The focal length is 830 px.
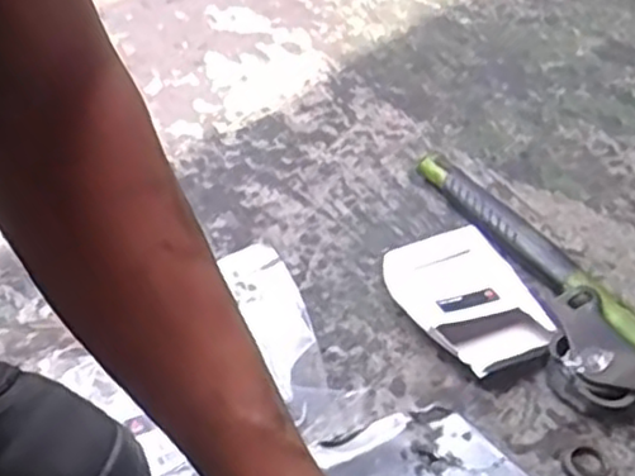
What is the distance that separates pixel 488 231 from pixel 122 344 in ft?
1.323

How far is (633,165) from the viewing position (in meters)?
0.831

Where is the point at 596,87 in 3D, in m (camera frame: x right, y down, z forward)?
(0.303, -0.163, 0.913)

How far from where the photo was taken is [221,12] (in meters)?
0.974

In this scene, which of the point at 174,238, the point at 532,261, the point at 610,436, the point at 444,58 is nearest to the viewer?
the point at 174,238

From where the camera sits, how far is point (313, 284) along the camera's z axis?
0.680 metres

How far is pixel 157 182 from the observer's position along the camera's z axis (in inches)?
14.87

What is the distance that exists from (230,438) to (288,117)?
0.514 meters

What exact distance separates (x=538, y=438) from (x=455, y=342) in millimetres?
87

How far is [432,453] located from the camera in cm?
51.1

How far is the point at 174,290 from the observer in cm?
37.1

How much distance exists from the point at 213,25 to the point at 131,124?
0.614 metres

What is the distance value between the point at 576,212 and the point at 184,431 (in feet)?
1.666

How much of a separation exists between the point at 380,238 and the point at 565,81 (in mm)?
342

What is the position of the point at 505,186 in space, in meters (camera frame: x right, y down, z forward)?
(0.175, -0.048, 0.784)

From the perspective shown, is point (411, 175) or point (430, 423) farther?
point (411, 175)

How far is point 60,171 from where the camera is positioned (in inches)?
14.76

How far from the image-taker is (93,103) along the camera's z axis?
1.203 feet

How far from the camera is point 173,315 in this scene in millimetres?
371

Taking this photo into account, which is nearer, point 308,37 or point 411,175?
point 411,175

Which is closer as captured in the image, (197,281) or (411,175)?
(197,281)

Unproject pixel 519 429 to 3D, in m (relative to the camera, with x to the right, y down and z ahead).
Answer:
(0.143, 0.136, 0.594)

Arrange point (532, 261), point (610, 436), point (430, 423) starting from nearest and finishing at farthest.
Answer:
1. point (430, 423)
2. point (610, 436)
3. point (532, 261)
